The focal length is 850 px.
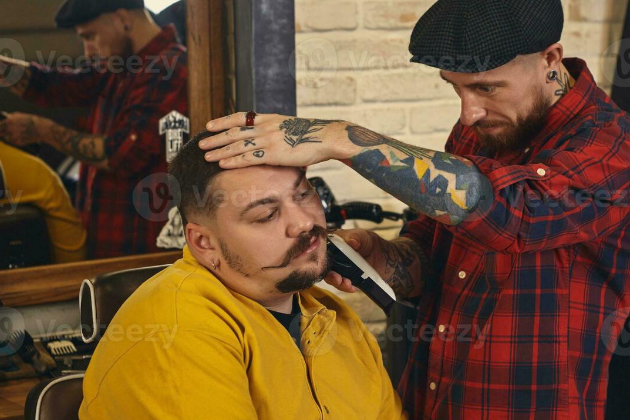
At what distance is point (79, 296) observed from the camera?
2.07 metres

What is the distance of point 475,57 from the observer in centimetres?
152

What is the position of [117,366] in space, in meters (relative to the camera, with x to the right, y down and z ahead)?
(-0.32, 0.25, 1.38)

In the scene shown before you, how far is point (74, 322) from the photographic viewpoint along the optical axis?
2.29m

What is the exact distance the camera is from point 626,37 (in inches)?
98.2

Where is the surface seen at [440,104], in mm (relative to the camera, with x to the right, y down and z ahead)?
(367, -307, 2468)

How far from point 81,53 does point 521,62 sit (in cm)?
118

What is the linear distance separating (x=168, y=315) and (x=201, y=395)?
152 millimetres

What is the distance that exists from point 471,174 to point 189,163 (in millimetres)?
504

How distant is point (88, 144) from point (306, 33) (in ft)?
2.12

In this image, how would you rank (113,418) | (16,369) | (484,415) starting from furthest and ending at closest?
(16,369), (484,415), (113,418)

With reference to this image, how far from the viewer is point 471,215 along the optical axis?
1.40 m

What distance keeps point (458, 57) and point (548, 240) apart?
0.37m

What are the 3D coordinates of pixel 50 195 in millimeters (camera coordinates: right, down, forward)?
(-688, -37, 2247)

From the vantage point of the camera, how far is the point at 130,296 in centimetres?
158

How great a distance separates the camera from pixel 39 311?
2.24m

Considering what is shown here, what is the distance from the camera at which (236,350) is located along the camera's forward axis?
1.42m

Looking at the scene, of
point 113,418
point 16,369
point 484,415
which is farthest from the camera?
point 16,369

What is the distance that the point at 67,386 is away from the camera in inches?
60.2

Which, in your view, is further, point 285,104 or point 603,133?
point 285,104

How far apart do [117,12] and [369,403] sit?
3.99 ft

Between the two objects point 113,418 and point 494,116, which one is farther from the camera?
point 494,116

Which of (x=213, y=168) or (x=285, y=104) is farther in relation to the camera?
(x=285, y=104)
